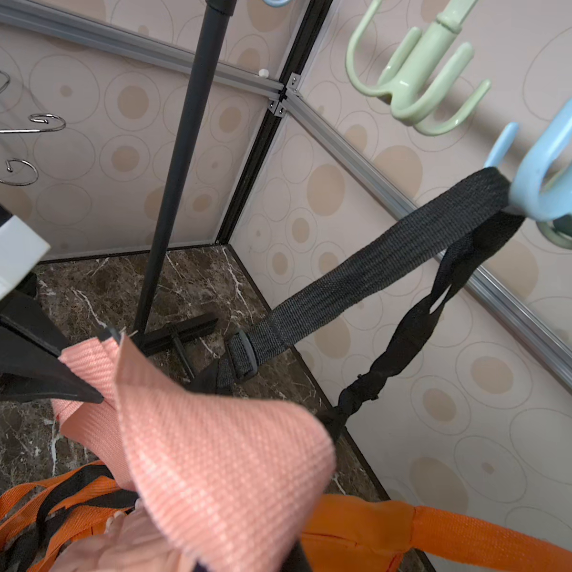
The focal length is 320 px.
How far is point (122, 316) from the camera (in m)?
0.679
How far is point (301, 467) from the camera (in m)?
0.063
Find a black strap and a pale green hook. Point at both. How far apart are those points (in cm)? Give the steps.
Black strap: at (473, 201), depth ≈ 15.6 cm
Pale green hook: at (415, 58), depth ≈ 16.6 cm
Difference across the image ≈ 7.6 cm
Depth difference = 16.6 − 15.6 = 1.0 cm
Straight-line distance = √(difference across the image² + depth difference²) = √(7.6² + 1.0²) = 7.7 cm
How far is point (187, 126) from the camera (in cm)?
34.2
